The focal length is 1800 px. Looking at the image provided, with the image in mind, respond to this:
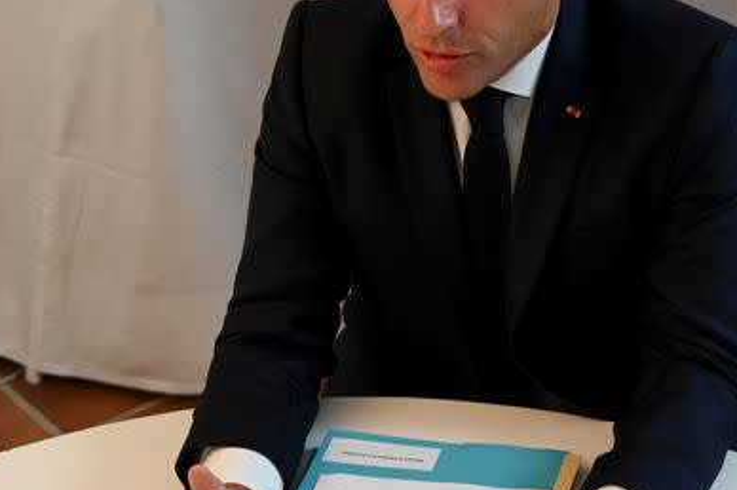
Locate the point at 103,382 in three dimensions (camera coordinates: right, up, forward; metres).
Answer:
(-0.43, -0.23, 2.97)

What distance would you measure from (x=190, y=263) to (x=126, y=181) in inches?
6.3

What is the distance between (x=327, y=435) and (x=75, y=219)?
140 cm

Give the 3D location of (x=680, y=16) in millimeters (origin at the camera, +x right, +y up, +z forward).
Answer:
(286, 210, 1641)

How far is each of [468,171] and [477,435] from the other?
266 millimetres

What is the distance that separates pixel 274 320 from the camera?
5.35 ft

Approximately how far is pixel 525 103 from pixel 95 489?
52cm

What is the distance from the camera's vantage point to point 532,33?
1569 mm

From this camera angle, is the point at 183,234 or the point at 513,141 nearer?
the point at 513,141

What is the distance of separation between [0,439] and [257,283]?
1335mm

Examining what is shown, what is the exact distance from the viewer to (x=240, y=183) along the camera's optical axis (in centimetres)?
277

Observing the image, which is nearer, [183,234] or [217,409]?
[217,409]

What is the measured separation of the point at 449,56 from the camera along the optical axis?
1515mm

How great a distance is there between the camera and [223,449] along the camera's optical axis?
1463mm

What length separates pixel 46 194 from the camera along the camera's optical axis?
2822 mm

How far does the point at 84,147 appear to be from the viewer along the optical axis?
277 centimetres

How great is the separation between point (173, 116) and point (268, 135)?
3.13ft

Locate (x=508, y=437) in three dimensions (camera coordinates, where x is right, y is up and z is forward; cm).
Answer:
(11, -16, 147)

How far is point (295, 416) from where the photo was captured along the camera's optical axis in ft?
4.90

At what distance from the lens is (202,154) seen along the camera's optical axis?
2705 mm
